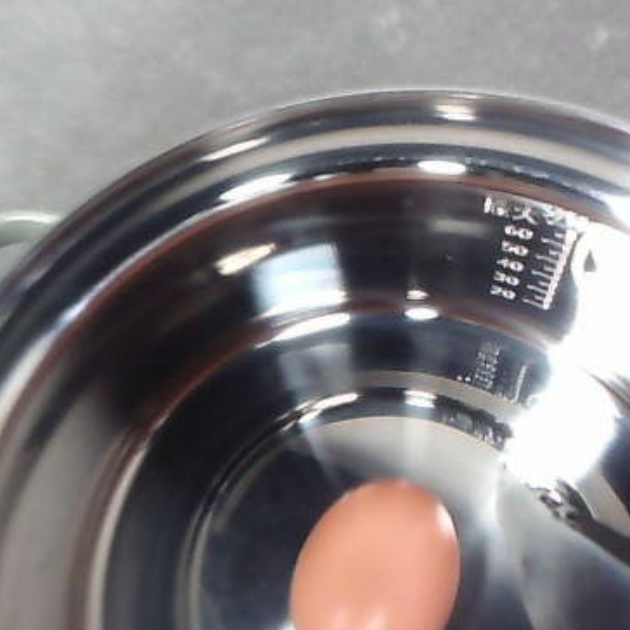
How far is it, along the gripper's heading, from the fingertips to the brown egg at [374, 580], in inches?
Still 2.0 inches.
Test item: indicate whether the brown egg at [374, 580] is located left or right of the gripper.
Easy: right.
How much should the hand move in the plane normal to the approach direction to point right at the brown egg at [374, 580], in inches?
The gripper should go 1.4 inches right and 2.2 inches down.
